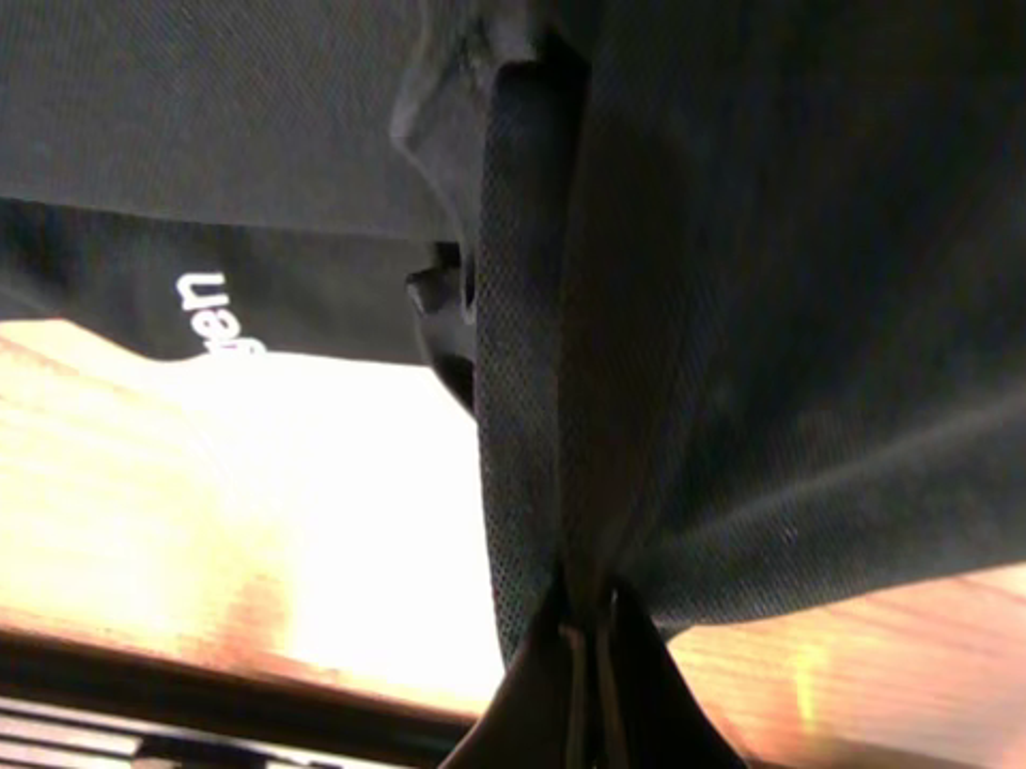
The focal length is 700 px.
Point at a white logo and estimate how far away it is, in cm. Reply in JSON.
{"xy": [214, 321], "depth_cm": 14.5}
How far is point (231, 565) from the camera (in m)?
0.218
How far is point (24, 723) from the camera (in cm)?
24.6
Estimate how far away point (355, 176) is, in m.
0.121
